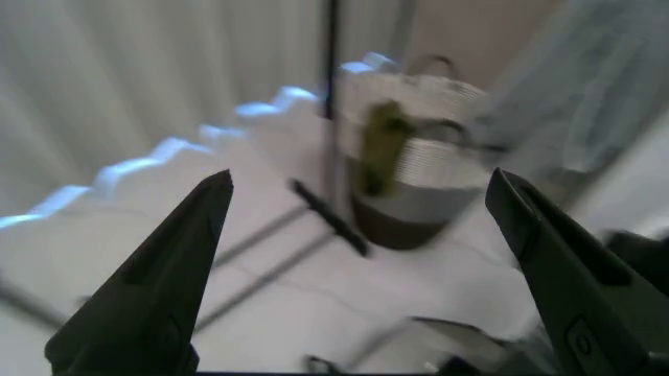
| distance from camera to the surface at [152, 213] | 1.20 m |
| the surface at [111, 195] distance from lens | 1.24 m |
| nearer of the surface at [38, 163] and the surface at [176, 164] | The surface at [38, 163] |
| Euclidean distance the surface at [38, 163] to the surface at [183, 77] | 0.54 m |
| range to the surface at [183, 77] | 1.19 m |
